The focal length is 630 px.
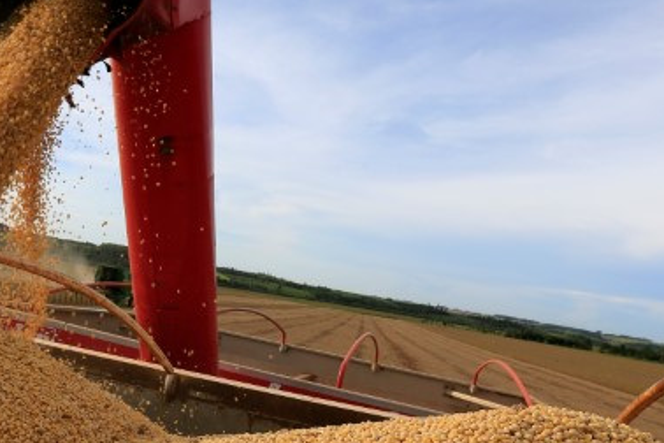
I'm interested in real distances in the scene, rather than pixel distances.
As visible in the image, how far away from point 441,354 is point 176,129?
1260 cm

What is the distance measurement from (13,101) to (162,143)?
2.65 ft

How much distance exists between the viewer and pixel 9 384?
2.37 m

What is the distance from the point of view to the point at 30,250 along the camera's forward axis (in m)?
3.32

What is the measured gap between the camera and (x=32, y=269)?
2902 mm

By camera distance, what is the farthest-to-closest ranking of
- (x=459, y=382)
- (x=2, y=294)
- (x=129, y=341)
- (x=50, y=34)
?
(x=459, y=382) > (x=129, y=341) > (x=2, y=294) > (x=50, y=34)

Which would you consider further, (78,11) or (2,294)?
(2,294)

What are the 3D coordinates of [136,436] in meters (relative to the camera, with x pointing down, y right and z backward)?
(0.94, -0.86, -2.59)

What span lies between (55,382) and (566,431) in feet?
6.65

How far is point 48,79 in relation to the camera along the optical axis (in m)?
2.80

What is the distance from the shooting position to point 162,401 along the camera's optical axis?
3.17 meters

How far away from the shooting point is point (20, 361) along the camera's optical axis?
259cm

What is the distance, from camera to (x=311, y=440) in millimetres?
1950

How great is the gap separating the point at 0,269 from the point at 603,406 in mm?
10130

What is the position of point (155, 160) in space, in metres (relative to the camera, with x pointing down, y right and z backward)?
(-0.32, -0.97, -3.34)

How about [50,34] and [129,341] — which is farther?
[129,341]

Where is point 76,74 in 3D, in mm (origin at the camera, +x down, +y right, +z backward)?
(-690, -1219, -2905)

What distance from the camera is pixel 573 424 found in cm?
191

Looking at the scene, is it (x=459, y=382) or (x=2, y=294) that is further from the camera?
(x=459, y=382)

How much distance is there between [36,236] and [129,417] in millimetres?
1237

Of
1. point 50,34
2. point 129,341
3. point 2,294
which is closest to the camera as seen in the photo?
point 50,34

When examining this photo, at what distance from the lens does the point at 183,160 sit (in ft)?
11.0

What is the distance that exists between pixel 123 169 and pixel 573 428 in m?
2.59
